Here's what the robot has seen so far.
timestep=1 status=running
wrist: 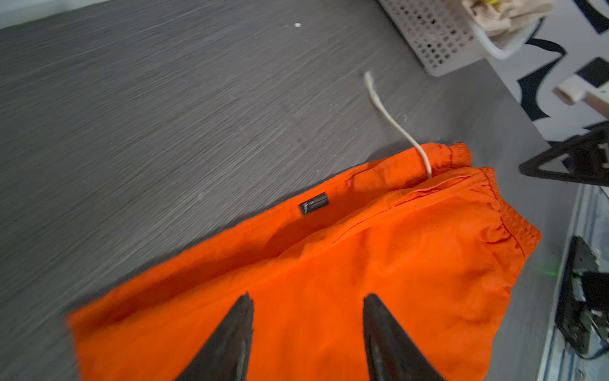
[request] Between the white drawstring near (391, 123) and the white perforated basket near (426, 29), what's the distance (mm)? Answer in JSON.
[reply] {"result_mm": 158}
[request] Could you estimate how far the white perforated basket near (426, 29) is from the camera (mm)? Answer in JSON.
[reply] {"result_mm": 350}
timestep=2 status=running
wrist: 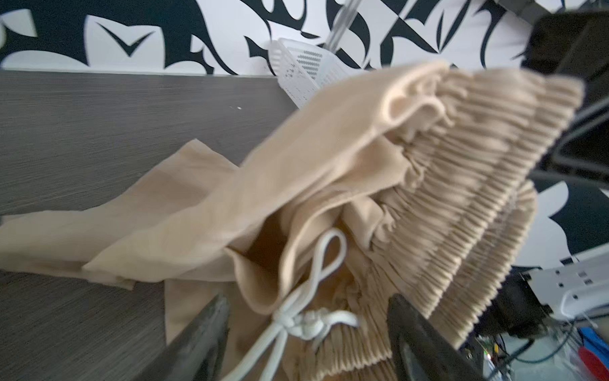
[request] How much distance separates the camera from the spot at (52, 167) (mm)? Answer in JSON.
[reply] {"result_mm": 274}
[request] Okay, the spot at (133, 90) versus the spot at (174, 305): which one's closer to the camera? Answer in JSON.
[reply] {"result": "spot at (174, 305)"}
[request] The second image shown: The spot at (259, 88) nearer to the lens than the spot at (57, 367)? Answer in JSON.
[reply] {"result": false}
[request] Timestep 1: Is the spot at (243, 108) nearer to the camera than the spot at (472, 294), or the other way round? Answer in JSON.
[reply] {"result": "spot at (243, 108)"}
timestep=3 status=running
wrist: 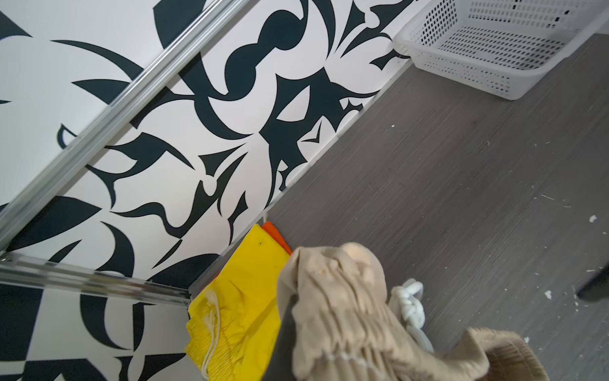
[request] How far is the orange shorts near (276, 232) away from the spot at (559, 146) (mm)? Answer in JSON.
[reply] {"result_mm": 604}
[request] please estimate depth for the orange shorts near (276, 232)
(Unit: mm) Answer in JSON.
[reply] {"result_mm": 596}
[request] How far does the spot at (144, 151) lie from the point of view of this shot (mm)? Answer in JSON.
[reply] {"result_mm": 451}
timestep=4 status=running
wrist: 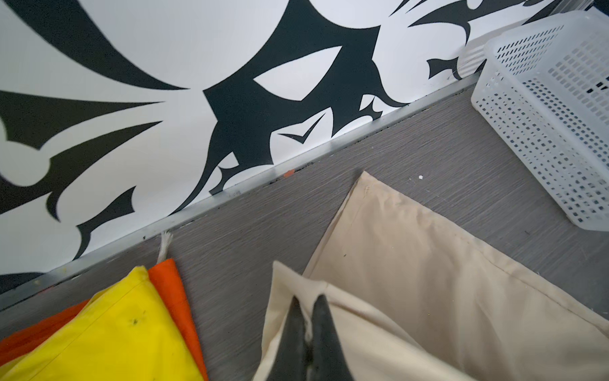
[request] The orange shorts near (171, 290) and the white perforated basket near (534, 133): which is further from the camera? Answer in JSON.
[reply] {"result": "white perforated basket"}
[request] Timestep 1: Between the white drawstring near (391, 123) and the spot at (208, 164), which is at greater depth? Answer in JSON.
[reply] {"result": "white drawstring near (391, 123)"}
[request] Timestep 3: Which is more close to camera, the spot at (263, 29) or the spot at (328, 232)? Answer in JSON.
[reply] {"result": "spot at (263, 29)"}
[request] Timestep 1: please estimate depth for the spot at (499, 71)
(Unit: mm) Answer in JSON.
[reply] {"result_mm": 539}
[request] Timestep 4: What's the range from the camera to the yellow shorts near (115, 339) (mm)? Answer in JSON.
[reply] {"result_mm": 261}
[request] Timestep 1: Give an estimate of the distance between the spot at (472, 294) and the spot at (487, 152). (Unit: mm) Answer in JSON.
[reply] {"result_mm": 256}
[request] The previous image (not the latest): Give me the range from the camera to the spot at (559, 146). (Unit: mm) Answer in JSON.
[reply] {"result_mm": 412}
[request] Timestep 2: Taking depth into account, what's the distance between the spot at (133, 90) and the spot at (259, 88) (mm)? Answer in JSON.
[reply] {"result_mm": 295}
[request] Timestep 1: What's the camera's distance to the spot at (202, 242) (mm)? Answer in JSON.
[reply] {"result_mm": 218}
